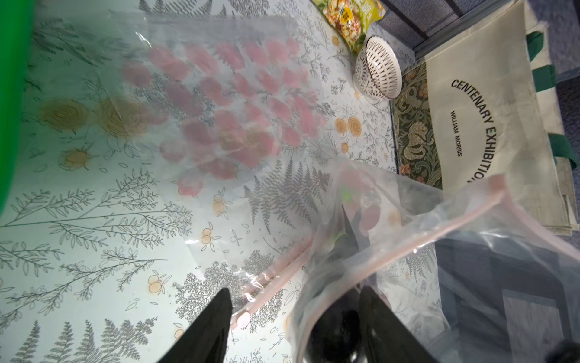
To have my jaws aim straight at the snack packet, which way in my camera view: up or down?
Shift up, then it points at the snack packet.

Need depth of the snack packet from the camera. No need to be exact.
Estimated at 376 millimetres.

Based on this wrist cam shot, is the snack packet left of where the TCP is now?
no

